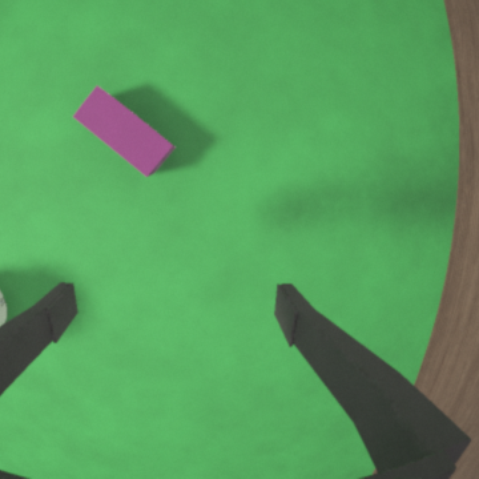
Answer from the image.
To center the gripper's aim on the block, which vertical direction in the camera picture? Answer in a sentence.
In the wrist camera frame, the gripper points at the block by going up.

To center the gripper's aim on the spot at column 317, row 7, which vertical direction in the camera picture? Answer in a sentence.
In the wrist camera frame, the gripper points at the spot at column 317, row 7 by going up.

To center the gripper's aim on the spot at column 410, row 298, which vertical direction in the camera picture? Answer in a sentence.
In the wrist camera frame, the gripper points at the spot at column 410, row 298 by going down.

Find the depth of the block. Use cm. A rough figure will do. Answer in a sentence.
Looking through the camera, the block is about 20 centimetres away.

